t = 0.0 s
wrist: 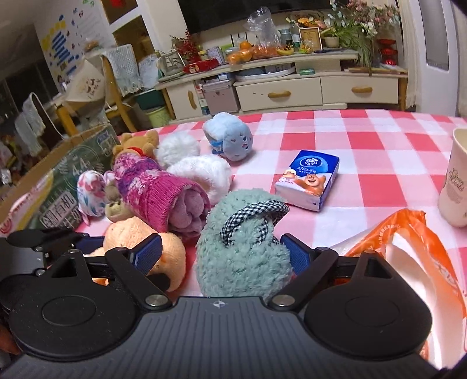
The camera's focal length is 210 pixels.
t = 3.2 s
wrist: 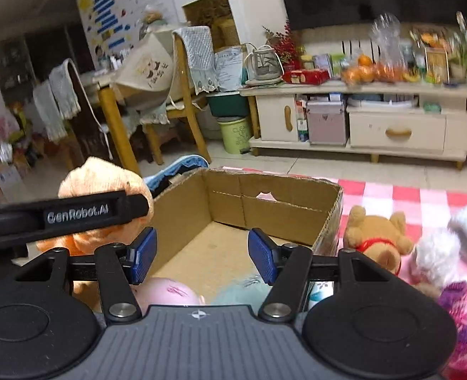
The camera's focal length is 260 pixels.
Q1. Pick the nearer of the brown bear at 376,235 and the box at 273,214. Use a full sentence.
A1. Checking the brown bear at 376,235 against the box at 273,214, the one with less depth is the brown bear.

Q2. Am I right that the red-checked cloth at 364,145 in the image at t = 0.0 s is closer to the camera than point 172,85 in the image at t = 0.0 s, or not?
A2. yes

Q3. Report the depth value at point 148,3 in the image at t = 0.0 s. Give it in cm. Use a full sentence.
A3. From the lens, point 148,3 in the image at t = 0.0 s is about 125.6 cm away.

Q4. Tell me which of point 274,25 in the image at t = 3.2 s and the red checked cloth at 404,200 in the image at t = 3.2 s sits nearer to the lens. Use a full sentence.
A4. Weighing point 274,25 in the image at t = 3.2 s against the red checked cloth at 404,200 in the image at t = 3.2 s for camera distance, the nearer is the red checked cloth at 404,200 in the image at t = 3.2 s.

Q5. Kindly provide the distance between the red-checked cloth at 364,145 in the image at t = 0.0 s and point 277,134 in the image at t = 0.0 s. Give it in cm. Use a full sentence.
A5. The 3D distance between the red-checked cloth at 364,145 in the image at t = 0.0 s and point 277,134 in the image at t = 0.0 s comes to 15.0 cm.

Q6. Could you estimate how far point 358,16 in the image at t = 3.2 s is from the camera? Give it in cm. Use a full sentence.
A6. Point 358,16 in the image at t = 3.2 s has a depth from the camera of 106.7 cm.

